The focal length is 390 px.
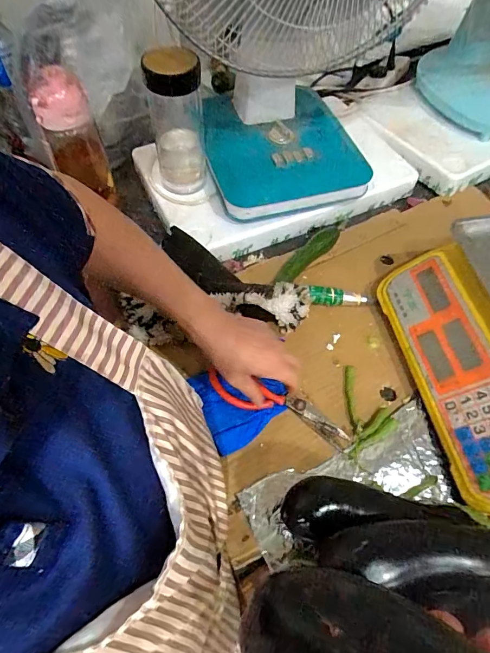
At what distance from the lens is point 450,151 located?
743 millimetres

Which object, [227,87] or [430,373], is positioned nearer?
[430,373]

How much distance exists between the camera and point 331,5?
1.602 ft

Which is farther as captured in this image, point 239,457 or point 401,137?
point 401,137

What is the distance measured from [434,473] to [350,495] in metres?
0.123

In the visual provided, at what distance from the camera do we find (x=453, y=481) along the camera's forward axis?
1.433 feet

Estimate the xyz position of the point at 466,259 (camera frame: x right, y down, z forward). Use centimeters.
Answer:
(28.3, -8.6, 49.4)

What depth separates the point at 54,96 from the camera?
501 millimetres

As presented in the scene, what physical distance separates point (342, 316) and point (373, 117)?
49.4 cm

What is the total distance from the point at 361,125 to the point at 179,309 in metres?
0.614

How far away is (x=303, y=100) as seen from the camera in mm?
732

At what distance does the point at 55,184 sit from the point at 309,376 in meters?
0.371

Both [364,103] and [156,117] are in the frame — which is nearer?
[156,117]

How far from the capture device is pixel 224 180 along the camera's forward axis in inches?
25.28

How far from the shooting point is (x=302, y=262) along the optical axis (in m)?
0.586

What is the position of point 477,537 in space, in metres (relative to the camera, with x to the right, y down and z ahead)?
(0.204, 0.186, 0.340)

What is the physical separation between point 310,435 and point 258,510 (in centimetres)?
10.6

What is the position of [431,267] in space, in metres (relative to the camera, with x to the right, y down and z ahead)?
(0.251, -0.079, 0.524)

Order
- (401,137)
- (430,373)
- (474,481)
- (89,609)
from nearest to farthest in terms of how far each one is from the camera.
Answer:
(89,609) → (474,481) → (430,373) → (401,137)

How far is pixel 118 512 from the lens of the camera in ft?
0.716

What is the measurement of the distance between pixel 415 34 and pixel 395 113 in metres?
0.452

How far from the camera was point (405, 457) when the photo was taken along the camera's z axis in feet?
1.486

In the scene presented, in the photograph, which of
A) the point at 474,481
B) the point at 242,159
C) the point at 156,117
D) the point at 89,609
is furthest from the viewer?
the point at 242,159
